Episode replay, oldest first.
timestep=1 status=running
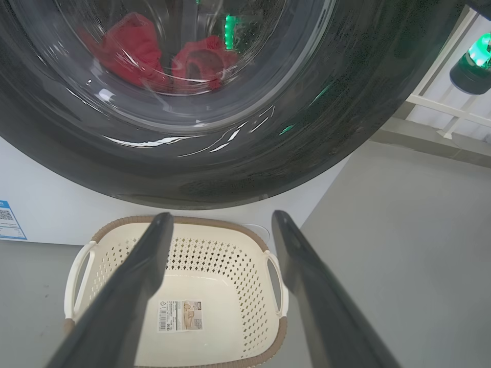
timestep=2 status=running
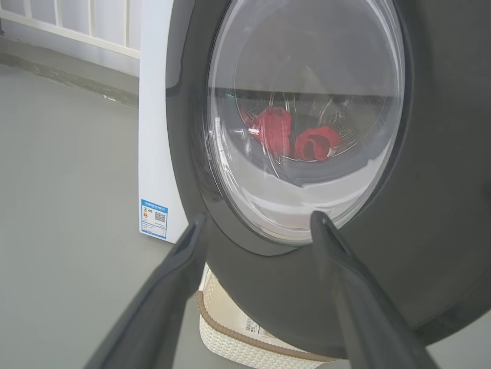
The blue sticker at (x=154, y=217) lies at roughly 59.3 cm from the camera.
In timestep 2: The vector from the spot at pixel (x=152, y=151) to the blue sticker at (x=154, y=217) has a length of 16.8 cm.
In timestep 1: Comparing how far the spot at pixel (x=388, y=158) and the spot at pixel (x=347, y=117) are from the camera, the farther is the spot at pixel (x=388, y=158).
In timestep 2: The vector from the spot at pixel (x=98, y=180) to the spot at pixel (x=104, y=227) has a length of 18.1 cm.
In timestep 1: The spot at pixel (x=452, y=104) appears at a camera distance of 138.1 cm.
